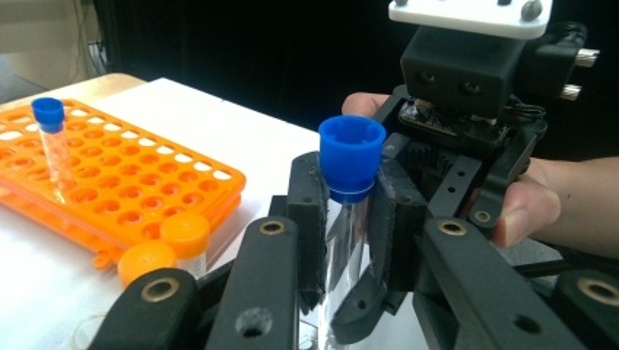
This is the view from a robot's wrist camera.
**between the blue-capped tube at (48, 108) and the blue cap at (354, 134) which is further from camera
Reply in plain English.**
The blue-capped tube, I'd say.

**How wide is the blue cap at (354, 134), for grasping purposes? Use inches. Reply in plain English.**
Roughly 0.7 inches.

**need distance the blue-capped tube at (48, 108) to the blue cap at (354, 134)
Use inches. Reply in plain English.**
Just about 8.2 inches.

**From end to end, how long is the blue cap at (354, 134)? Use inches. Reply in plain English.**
I make the blue cap at (354, 134) about 1.0 inches.

